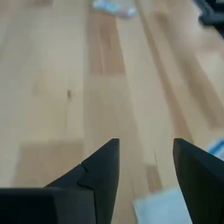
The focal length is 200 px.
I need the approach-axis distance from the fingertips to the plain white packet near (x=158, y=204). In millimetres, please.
~9 mm.
